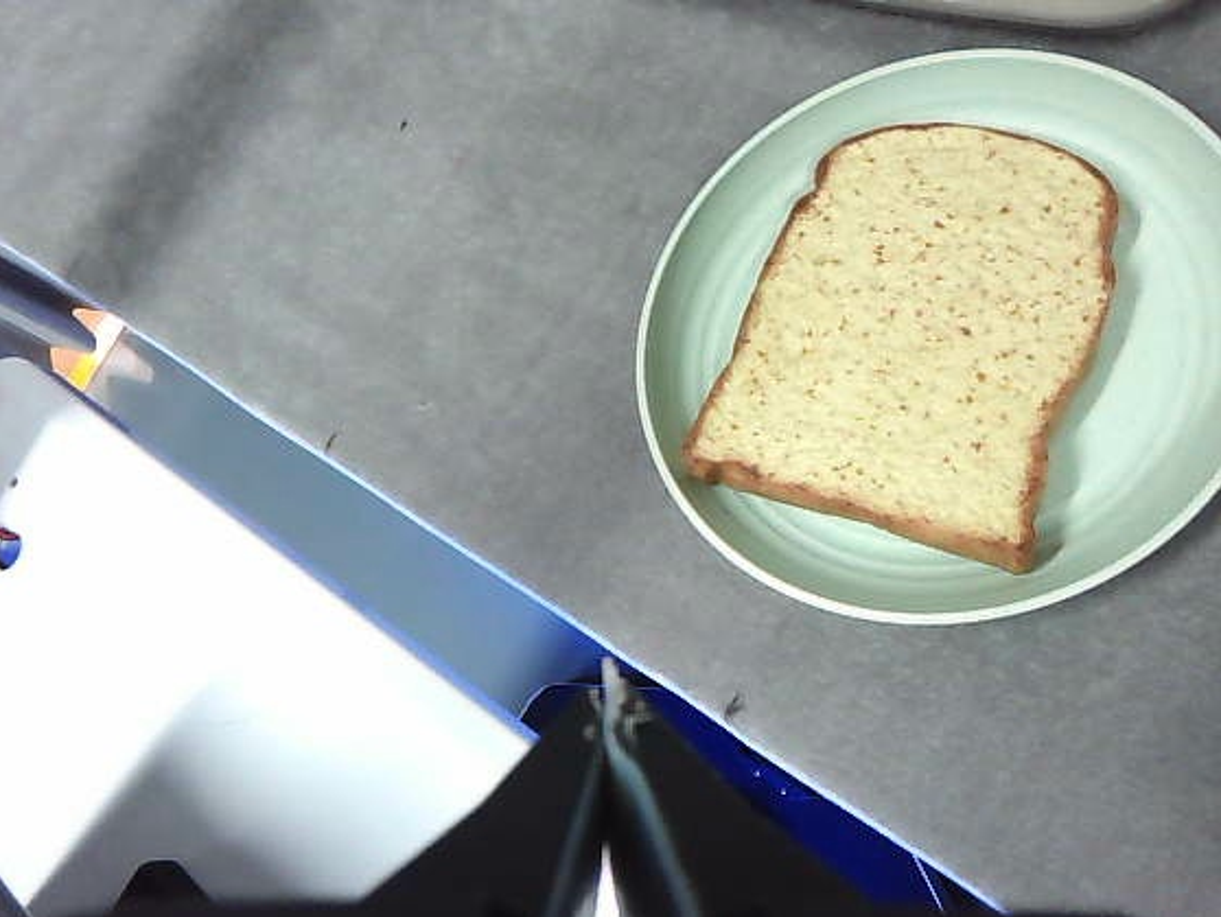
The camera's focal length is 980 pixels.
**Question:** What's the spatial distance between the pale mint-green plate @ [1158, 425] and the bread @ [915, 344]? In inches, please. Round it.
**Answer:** ~3 inches

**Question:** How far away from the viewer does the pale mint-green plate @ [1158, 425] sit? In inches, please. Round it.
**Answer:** The camera is 12 inches from the pale mint-green plate @ [1158, 425].

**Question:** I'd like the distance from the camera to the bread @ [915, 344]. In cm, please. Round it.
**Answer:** Around 32 centimeters.

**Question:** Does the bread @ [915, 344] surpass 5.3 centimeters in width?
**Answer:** yep

